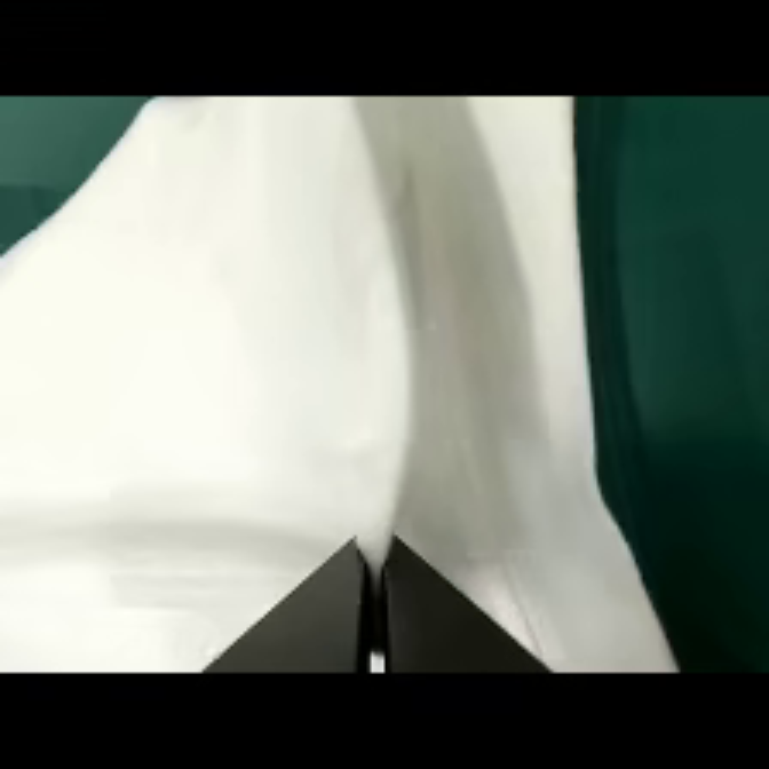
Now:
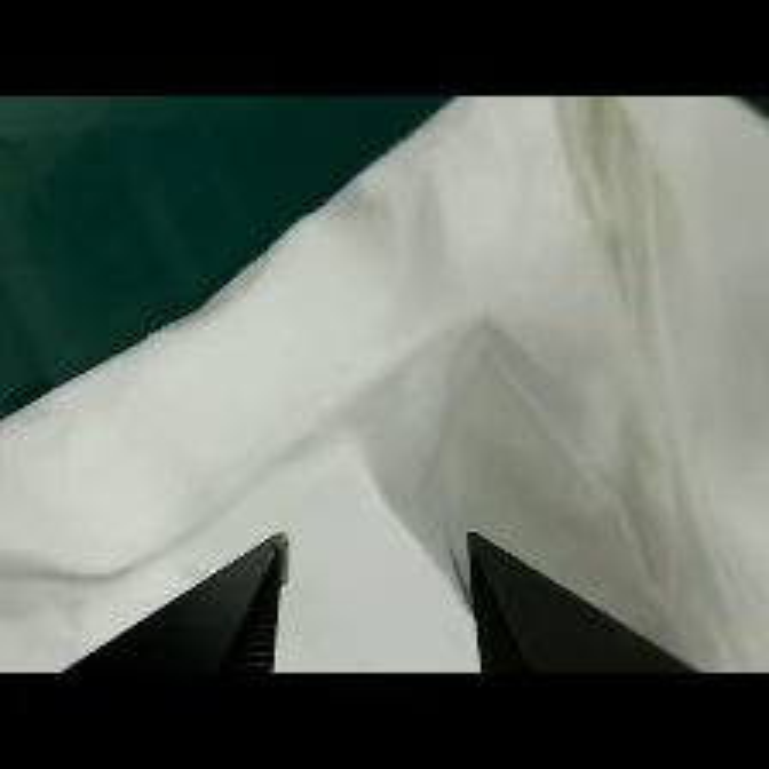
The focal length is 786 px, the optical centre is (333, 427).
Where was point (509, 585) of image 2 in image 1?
on the gripper
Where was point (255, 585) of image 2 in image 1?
on the gripper
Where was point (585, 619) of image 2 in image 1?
on the gripper
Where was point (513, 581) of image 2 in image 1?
on the gripper
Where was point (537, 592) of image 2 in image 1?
on the gripper
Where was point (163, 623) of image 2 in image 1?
on the gripper
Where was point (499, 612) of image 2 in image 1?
on the gripper
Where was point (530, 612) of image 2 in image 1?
on the gripper
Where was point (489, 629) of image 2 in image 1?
on the gripper
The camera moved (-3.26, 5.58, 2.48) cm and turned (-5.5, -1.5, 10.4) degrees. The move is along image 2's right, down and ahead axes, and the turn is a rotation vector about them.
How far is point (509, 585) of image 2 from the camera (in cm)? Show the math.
Same point in image 1: it moves with the camera, so can't triangulate
Depth by eye ≈ 13.6 cm
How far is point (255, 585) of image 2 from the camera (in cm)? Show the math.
Same point in image 1: it moves with the camera, so can't triangulate
Depth by eye ≈ 14.0 cm
